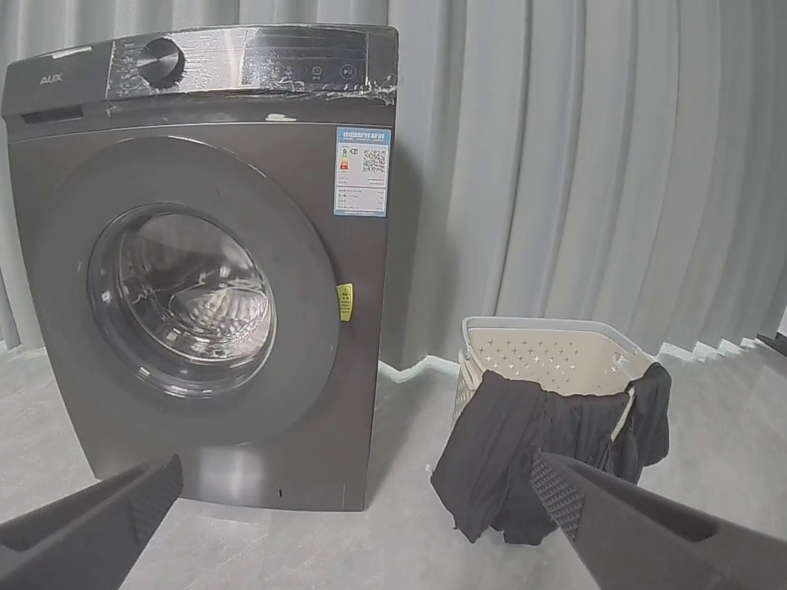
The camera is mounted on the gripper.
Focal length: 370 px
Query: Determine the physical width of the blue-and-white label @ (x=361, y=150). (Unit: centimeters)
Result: About 6.8 centimeters
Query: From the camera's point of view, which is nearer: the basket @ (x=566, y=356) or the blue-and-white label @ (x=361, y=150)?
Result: The blue-and-white label
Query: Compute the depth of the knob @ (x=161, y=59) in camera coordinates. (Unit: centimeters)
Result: About 39.3 centimeters
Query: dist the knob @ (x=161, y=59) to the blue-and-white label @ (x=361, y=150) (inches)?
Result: About 11.0 inches
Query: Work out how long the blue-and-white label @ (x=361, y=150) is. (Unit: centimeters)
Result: About 11.0 centimeters
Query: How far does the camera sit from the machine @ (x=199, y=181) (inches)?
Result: About 16.9 inches
